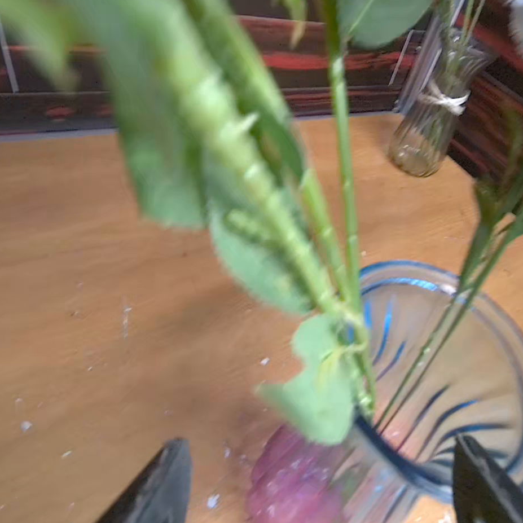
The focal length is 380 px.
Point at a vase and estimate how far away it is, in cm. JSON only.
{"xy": [425, 130], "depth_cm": 66.4}
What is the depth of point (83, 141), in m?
0.51
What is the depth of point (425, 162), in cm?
68.5
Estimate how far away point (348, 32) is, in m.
0.14
